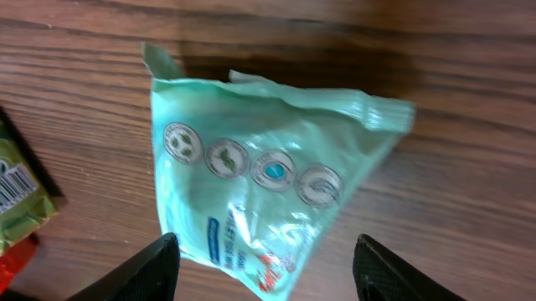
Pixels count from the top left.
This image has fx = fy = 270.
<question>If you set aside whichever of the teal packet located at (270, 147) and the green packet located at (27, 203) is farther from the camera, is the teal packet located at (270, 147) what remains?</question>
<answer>Yes</answer>
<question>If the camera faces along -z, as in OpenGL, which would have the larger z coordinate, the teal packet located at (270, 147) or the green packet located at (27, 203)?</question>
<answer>The teal packet</answer>
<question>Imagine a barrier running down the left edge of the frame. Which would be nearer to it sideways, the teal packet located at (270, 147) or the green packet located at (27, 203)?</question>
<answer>The green packet</answer>
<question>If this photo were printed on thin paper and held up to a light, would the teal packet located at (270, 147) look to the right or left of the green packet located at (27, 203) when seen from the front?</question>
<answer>Right</answer>
